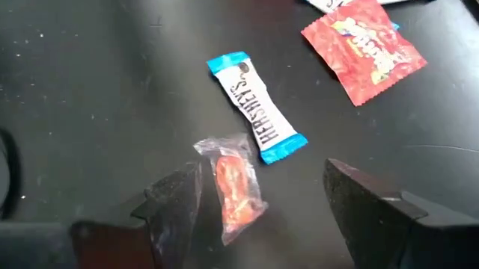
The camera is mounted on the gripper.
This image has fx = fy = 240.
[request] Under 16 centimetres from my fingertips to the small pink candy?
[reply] yes
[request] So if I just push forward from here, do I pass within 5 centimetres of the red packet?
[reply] no
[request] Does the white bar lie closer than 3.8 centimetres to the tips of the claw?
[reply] no
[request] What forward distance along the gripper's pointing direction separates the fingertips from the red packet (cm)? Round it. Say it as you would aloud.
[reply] thirteen centimetres
